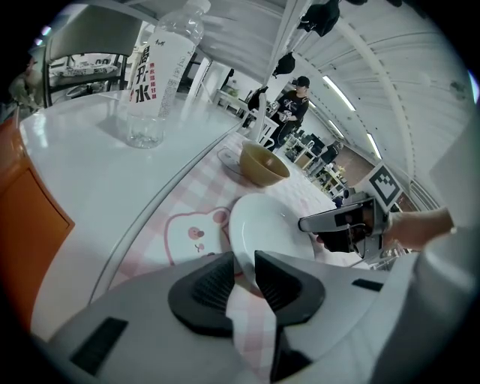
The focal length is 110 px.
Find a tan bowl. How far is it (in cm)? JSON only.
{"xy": [260, 166], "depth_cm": 17.4}
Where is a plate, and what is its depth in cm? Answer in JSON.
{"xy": [262, 223], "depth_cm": 16.0}
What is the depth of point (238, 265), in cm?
11.1
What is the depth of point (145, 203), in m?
0.09
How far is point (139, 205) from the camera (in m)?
0.09
